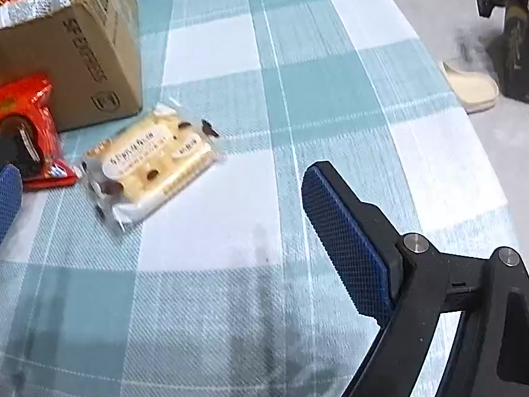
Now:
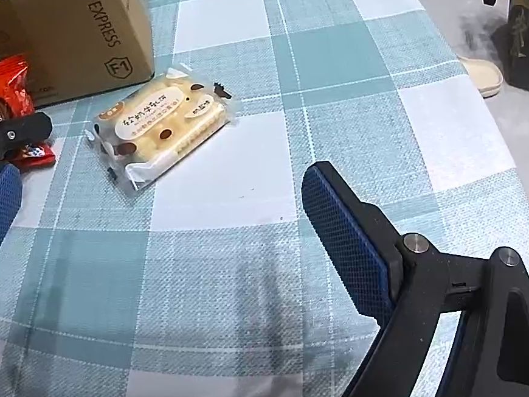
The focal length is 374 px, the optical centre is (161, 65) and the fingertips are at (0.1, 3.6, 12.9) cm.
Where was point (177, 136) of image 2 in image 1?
[164, 176]
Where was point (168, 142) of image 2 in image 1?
[154, 183]
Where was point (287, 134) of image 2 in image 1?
[276, 173]
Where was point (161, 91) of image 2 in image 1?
[148, 129]
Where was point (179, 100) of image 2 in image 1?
[166, 139]
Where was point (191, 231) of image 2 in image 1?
[178, 272]
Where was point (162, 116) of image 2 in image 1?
[148, 155]
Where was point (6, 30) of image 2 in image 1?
out of view
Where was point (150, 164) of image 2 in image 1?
[137, 204]
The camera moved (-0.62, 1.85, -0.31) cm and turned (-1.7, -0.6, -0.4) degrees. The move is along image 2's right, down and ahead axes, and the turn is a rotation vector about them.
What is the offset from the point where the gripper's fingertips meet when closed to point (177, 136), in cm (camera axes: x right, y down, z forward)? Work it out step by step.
Match in image 1: (164, 176)
Lens distortion: too large to triangulate
Estimated depth ~ 23.6 cm
Right of the camera = (x - centre x) * depth / focal length = (177 - 161) * 23.6 / 374 = 1.0 cm
Down from the camera = (y - centre y) * depth / focal length = (136 - 65) * 23.6 / 374 = 4.5 cm
Offset = (right, down, depth) - fingertips = (1.0, 4.5, 23.6) - (0.1, 3.6, 12.9) = (0.9, 0.9, 10.7) cm
Between the fingers? no
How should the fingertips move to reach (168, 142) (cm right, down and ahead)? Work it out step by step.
Match in image 1: (154, 183)
Lens distortion: too large to triangulate
Estimated depth ~ 23.4 cm
Right of the camera = (x - centre x) * depth / focal length = (168 - 161) * 23.4 / 374 = 0.4 cm
Down from the camera = (y - centre y) * depth / focal length = (142 - 65) * 23.4 / 374 = 4.8 cm
Offset = (right, down, depth) - fingertips = (0.4, 4.8, 23.4) - (0.1, 3.6, 12.9) = (0.3, 1.2, 10.5) cm
Between the fingers? no
